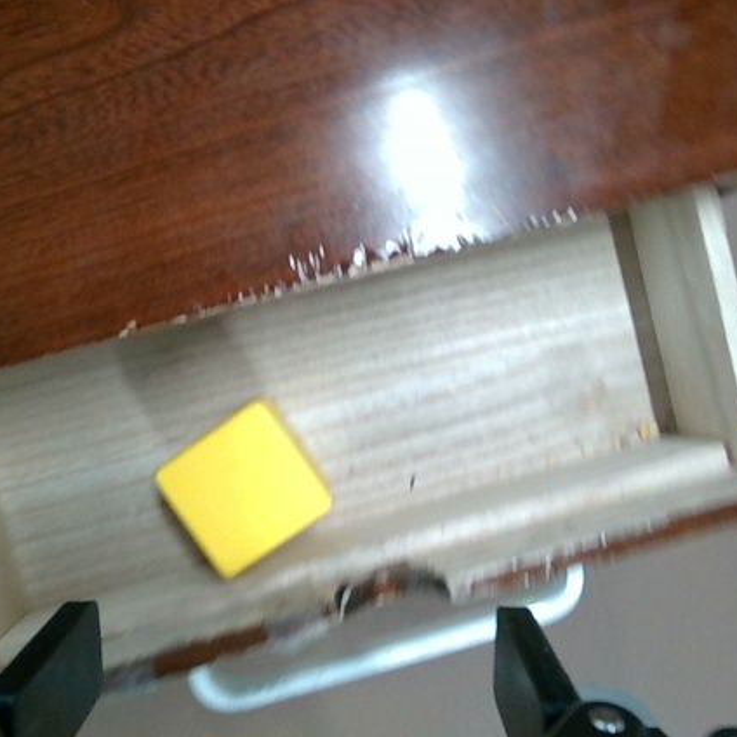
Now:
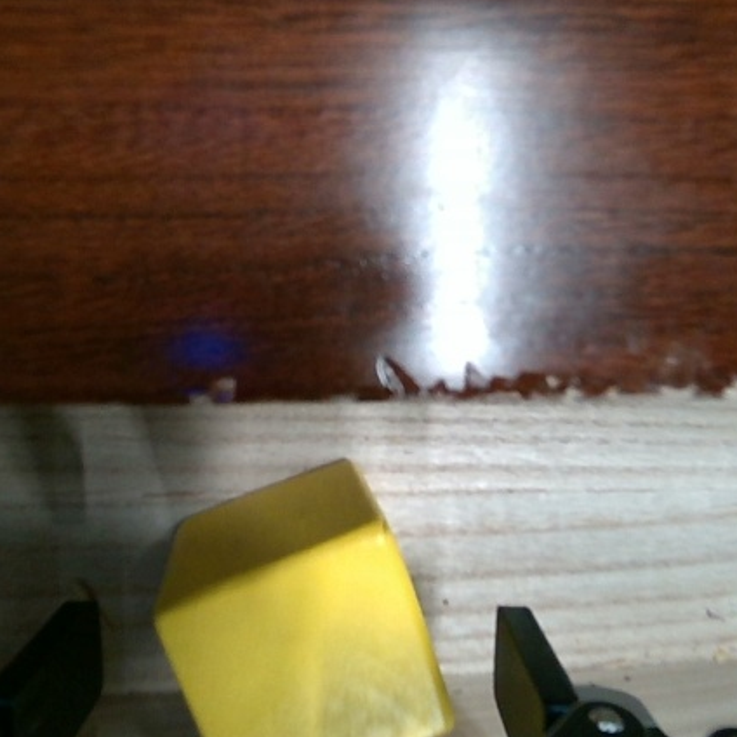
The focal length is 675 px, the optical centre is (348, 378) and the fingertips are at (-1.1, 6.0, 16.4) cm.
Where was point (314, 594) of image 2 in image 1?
[236, 447]
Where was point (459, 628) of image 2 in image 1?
[366, 482]
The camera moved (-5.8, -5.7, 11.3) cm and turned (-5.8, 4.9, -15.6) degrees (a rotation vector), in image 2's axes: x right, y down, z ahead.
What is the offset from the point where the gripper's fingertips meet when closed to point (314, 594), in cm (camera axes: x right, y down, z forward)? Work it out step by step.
In image 1: (236, 447)
Lens distortion: small
Corrected for the turn = (236, 447) rotated by (5.8, -4.9, 15.6) degrees = (171, 339)
Shift in y = 339 − 594 = -255 px
Pixels from centre = 339 − 378 = -39 px
Depth = (focal length × move down − pixels from centre × move ahead) ÷ shift = (675 × (-5.7) − (-39) × 11.3) ÷ (-255) = (-3847.5 − (-440.7)) ÷ (-255) = -3406.8 ÷ (-255) = 13.4 cm
Right of the camera = (x − centre x) × depth ÷ focal length = (314 − 348) × 13.4 ÷ 675 = -0.7 cm
Down from the camera = (y − centre y) × depth ÷ focal length = (594 − 378) × 13.4 ÷ 675 = 4.3 cm
From the fingertips = (right, down, depth) − fingertips = (-0.7, 4.3, 13.4) − (-1.1, 6.0, 16.4) = (0.4, -1.7, -3.0) cm
Would closing now pinch that exact spot? no
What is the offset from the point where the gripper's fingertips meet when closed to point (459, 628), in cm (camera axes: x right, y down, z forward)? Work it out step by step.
In image 1: (366, 482)
Lens distortion: small
Corrected for the turn = (366, 482) rotated by (5.8, -4.9, 15.6) degrees = (290, 407)
Shift in y = 407 − 628 = -221 px
Pixels from centre = 407 − 378 = 29 px
Depth = (focal length × move down − pixels from centre × move ahead) ÷ shift = (675 × (-5.7) − 29 × 11.3) ÷ (-221) = (-3847.5 − 327.7) ÷ (-221) = -4175.2 ÷ (-221) = 18.9 cm
Right of the camera = (x − centre x) × depth ÷ focal length = (459 − 348) × 18.9 ÷ 675 = 3.1 cm
Down from the camera = (y − centre y) × depth ÷ focal length = (628 − 378) × 18.9 ÷ 675 = 7.0 cm
From the fingertips = (right, down, depth) − fingertips = (3.1, 7.0, 18.9) − (-1.1, 6.0, 16.4) = (4.2, 1.0, 2.5) cm
Would closing now pinch that exact spot? no
